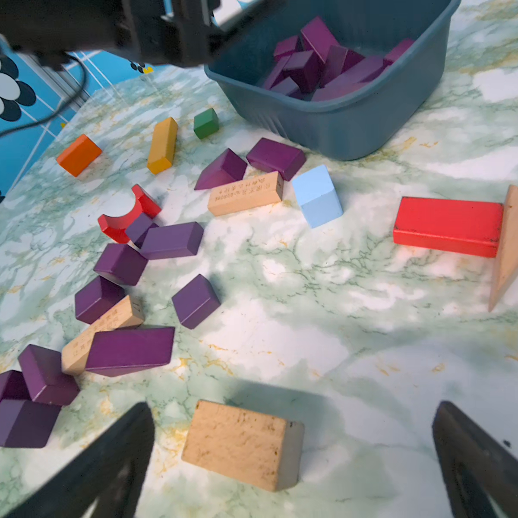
To stop the red bar from being pushed sideways into the light-blue block at pixel (316, 194), which side of the red bar should a stopper go on, left or right, as the camera sees it?
Answer:
Left
If the gripper drifted off the red bar and ended up over the light-blue block at pixel (316, 194), which way did it drift, right or left?
Answer:
Left
Setting something down next to the orange block at pixel (78, 155) but not between the tan block at pixel (239, 443) and the orange block at pixel (78, 155), which side of the orange block at pixel (78, 155) should it go, left or right?
Answer:
Left
From the camera's view, would pushing the orange block at pixel (78, 155) on its right side make it slide toward the tan block at pixel (239, 443)?
Answer:
No
